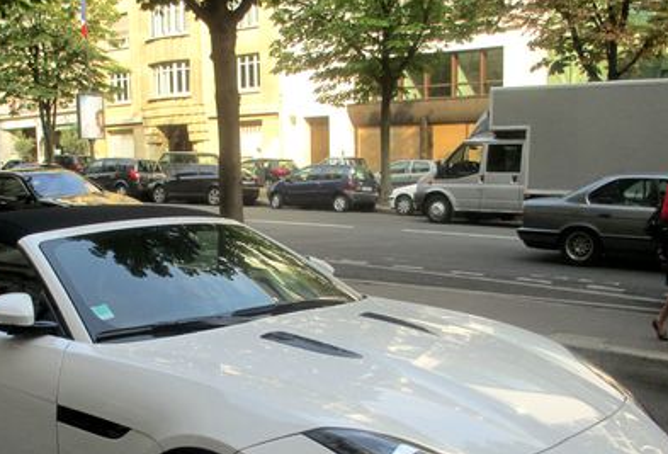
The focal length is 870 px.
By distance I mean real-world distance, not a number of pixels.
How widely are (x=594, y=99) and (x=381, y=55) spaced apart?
10.4 m

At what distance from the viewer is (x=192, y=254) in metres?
3.71

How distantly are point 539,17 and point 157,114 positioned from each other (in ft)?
91.3

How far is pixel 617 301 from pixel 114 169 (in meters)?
23.4

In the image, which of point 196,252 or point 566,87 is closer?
point 196,252

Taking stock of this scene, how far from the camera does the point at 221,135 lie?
9675mm

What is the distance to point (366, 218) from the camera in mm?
23735

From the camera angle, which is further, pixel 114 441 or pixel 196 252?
pixel 196 252

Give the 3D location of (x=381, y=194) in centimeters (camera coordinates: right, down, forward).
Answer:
(153, -104, 2851)

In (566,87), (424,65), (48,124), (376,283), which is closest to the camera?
(376,283)

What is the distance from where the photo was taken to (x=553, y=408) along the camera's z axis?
9.41 feet

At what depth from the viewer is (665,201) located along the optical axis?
7.55 meters

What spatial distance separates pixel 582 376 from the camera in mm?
3312

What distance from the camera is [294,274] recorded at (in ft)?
13.3

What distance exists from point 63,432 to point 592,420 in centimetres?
181

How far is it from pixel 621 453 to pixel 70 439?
72.1 inches

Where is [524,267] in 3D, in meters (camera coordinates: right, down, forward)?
(2.97, 0.65, 13.79)

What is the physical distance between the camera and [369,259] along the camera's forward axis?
14623 mm

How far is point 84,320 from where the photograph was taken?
3156 millimetres

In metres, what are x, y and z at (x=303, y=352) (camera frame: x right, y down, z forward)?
(-0.11, 0.44, 2.99)

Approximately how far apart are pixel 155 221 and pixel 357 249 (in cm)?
1223

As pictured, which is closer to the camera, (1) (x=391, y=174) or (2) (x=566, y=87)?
(2) (x=566, y=87)

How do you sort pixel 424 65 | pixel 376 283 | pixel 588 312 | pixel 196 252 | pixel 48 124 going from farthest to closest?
pixel 48 124 > pixel 424 65 > pixel 376 283 > pixel 588 312 > pixel 196 252
